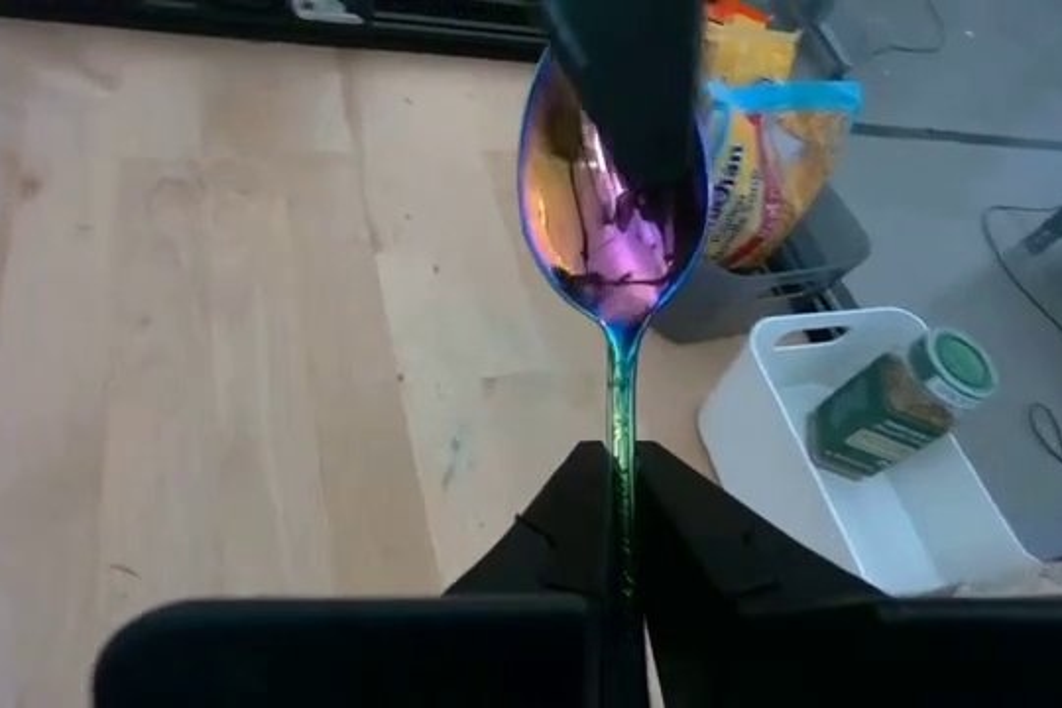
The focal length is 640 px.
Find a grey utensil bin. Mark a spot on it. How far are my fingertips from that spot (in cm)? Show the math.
Where the fingertips would meet: pixel (615, 468), depth ≈ 10.9 cm
Grey utensil bin: pixel (722, 297), depth ≈ 40.0 cm
Forward = object depth − fingertip depth = 40.0 − 10.9 = 29.1 cm
Right of the fingertips ≈ 9.6 cm
Down from the fingertips ≈ -5.7 cm
Total distance = √(forward² + right² + down²) = √(29.1² + 9.6² + (-5.7)²) = 31.2 cm
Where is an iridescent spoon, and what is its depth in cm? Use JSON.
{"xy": [614, 236], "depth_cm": 10.8}
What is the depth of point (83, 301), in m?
0.330
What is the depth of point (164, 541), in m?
0.282
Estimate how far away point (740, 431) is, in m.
0.352
